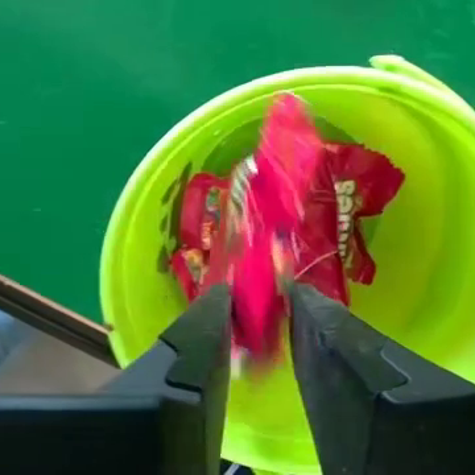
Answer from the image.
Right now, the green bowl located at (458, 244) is 105 millimetres from the gripper tips.
